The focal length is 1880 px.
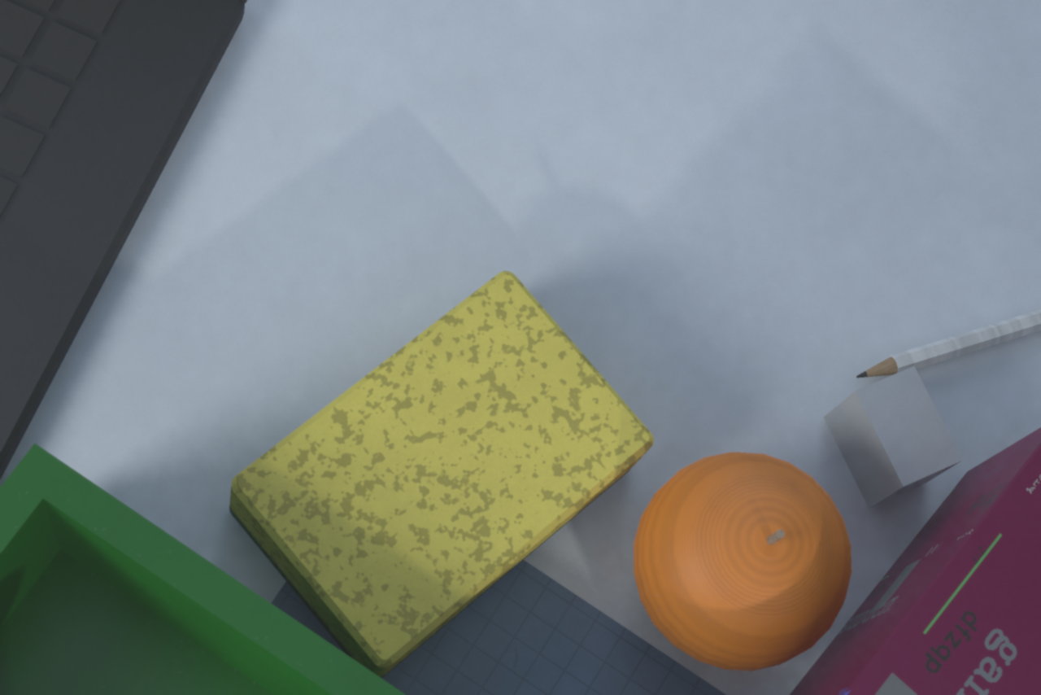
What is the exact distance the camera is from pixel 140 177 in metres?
0.614

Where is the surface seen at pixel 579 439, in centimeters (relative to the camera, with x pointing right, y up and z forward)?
(1.8, -2.9, 58.7)

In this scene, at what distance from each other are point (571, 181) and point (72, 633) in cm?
22.5

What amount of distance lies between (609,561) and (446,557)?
0.225ft

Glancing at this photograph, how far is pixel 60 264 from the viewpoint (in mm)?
601

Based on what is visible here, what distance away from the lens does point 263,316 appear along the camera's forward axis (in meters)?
0.620

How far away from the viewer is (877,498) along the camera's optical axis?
0.626m

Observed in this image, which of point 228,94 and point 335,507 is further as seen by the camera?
point 228,94

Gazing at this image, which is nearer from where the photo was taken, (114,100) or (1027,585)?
(1027,585)

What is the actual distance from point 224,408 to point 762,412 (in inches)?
7.11

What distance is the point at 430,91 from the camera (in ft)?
2.145

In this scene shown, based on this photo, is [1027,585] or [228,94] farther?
[228,94]

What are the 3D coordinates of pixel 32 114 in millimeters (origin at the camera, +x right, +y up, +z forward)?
(-159, 76, 613)

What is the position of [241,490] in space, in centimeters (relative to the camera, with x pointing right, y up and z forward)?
(-8.4, -4.3, 56.5)

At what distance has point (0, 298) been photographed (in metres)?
0.595

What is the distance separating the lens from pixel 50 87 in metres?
0.617

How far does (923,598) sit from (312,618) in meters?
0.189

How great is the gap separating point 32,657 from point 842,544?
9.82 inches

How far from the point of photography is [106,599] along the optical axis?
581mm

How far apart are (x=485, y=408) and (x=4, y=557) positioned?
15.3cm

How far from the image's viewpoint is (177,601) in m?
0.533
